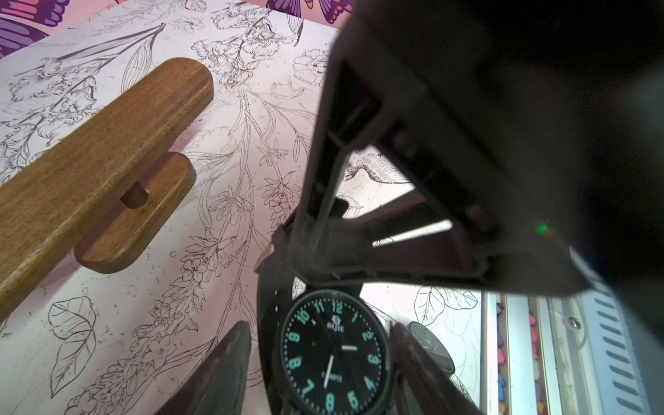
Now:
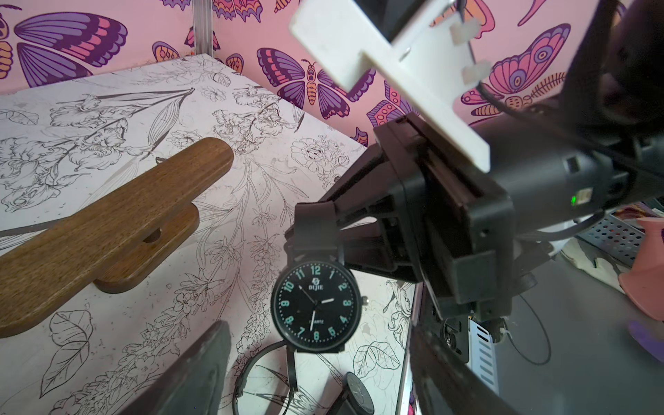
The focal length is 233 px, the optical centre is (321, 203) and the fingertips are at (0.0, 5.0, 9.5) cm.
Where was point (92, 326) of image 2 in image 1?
[95, 313]
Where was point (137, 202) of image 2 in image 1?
[87, 155]
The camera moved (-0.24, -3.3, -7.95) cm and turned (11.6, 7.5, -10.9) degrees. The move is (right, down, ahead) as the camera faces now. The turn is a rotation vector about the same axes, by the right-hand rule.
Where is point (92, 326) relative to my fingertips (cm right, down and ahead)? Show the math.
Match in image 1: (95, 313)
Lens distortion: small
With the camera's turn undone = (95, 313) rotated by (-11.6, -7.5, 10.9) degrees = (-37, 339)
Parallax in x = -37 − 92 = -129 px
Pixels from centre = -37 − 321 = -358 px
Depth = (focal length × move right − pixels from centre × move ahead) ÷ parallax = (233 × (-0.24) − (-358) × (-7.95)) ÷ (-129) = (-55.92 − 2846.1) ÷ (-129) = -2902.02 ÷ (-129) = 22.5 cm
Right of the camera ≈ -22.0 cm
Down from the camera ≈ 11.2 cm
From the fingertips = (right, down, depth) − fingertips = (-22.0, 11.2, 22.5) − (0.0, 5.0, 9.5) = (-22.0, 6.2, 13.0) cm
If I closed now, would that point be between the fingertips? no
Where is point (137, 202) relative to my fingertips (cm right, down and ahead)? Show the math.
Match in image 1: (87, 155)
Lens distortion: small
With the camera's turn undone = (87, 155) rotated by (-11.6, -7.5, 10.9) degrees = (40, 148)
Parallax in x = 40 − 137 = -97 px
Pixels from centre = 40 − 321 = -281 px
Depth = (focal length × move right − pixels from centre × move ahead) ÷ parallax = (233 × (-0.24) − (-281) × (-7.95)) ÷ (-97) = (-55.92 − 2233.95) ÷ (-97) = -2289.87 ÷ (-97) = 23.6 cm
Right of the camera = (x − centre x) × depth ÷ focal length = (137 − 321) × 23.6 ÷ 233 = -18.6 cm
Down from the camera = (y − centre y) × depth ÷ focal length = (202 − 203) × 23.6 ÷ 233 = -0.1 cm
From the fingertips = (right, down, depth) − fingertips = (-18.6, -0.1, 23.6) − (0.0, 5.0, 9.5) = (-18.6, -5.1, 14.1) cm
If I closed now, would that point be between the fingertips? no
